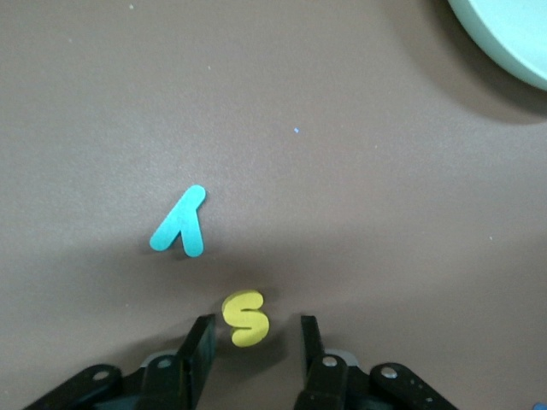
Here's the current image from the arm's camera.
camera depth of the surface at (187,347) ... 5 inches.
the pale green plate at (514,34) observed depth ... 8 inches.
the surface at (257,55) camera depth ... 7 inches.
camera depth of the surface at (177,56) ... 6 inches.
